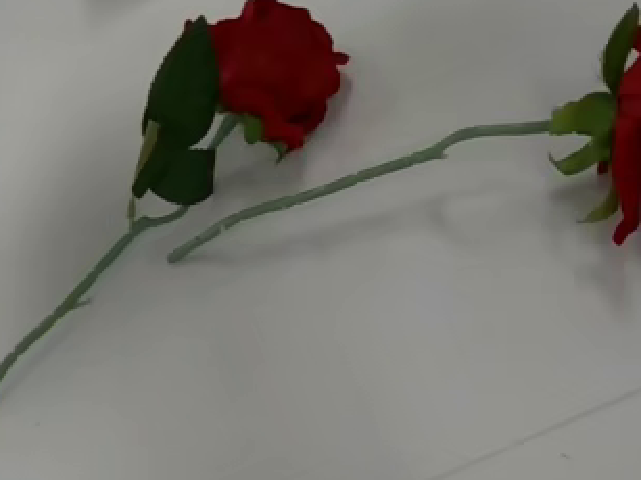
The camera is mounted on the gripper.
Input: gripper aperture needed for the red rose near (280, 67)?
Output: 7.0 centimeters
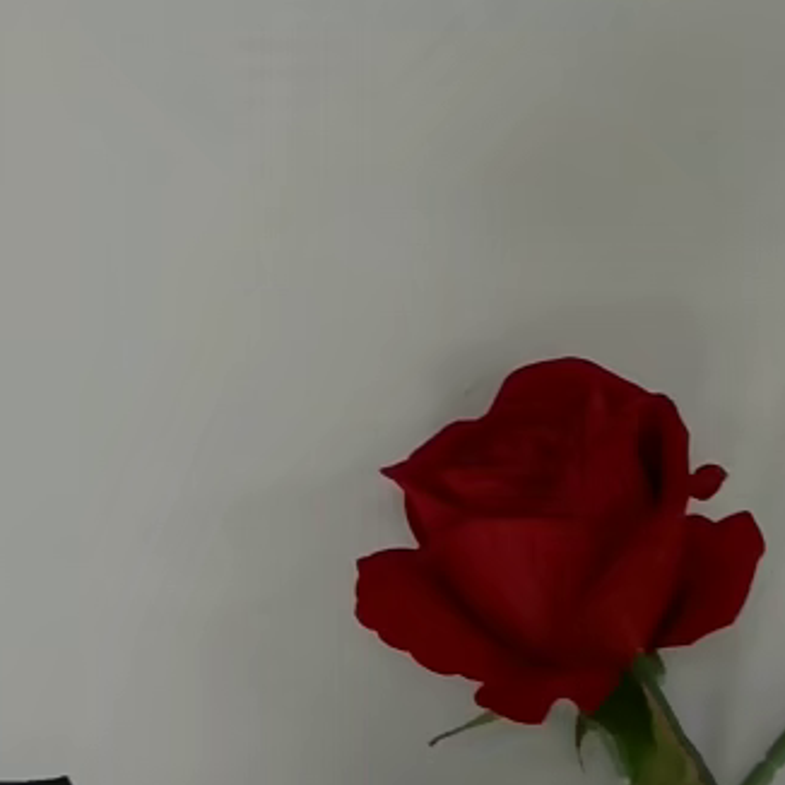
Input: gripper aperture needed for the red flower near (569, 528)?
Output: 7.4 centimeters
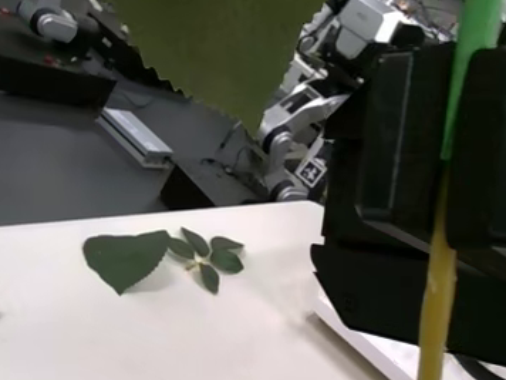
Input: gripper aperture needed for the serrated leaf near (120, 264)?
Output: 6.8 centimeters
